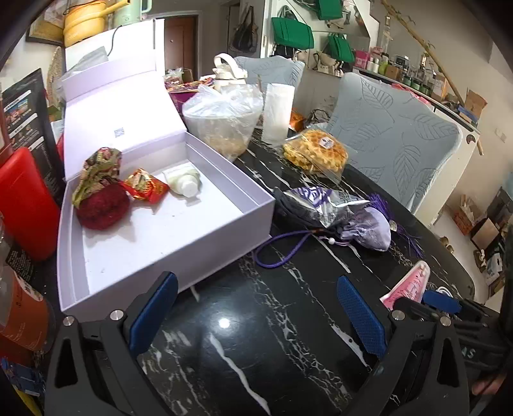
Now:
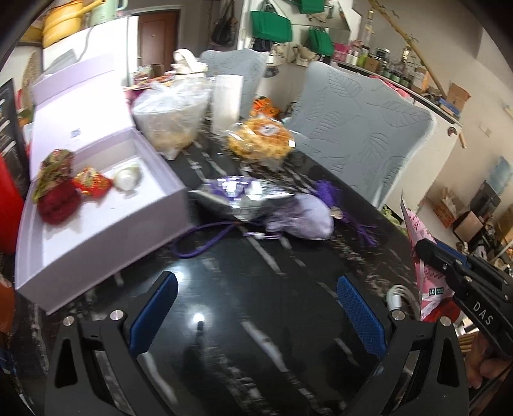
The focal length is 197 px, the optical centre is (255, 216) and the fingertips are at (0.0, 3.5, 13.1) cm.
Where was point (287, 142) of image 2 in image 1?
[344, 155]
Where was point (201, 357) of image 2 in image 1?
[299, 363]
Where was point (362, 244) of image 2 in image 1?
[411, 251]
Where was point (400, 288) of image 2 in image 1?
[443, 289]
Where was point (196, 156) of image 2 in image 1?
[252, 165]
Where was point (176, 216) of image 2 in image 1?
[262, 226]
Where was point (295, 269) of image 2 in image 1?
[366, 276]
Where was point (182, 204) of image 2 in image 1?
[271, 215]
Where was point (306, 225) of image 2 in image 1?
[372, 236]
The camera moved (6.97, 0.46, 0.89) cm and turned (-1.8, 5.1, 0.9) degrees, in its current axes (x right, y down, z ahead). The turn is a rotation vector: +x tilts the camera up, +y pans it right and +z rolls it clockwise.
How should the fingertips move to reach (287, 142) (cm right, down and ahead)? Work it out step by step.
In image 1: (344, 155)
Lens distortion: too large to triangulate
Depth by eye: about 30.3 cm
Right of the camera: about 5.3 cm
Down from the camera: about -12.2 cm
Offset = (right, down, depth) - fingertips = (5.3, -12.2, 30.3) - (0.0, 3.5, 13.1) = (5.3, -15.7, 17.2) cm
Between the fingers? no
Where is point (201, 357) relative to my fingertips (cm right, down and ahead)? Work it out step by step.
In image 1: (299, 363)
Lens distortion: too large to triangulate
Depth by eye: about 12.8 cm
Right of the camera: about -4.4 cm
Down from the camera: about 11.7 cm
Offset = (right, down, depth) - fingertips = (-4.4, 11.7, 12.8) - (0.0, 3.5, 13.1) = (-4.4, 8.2, -0.3) cm
Between the fingers? no
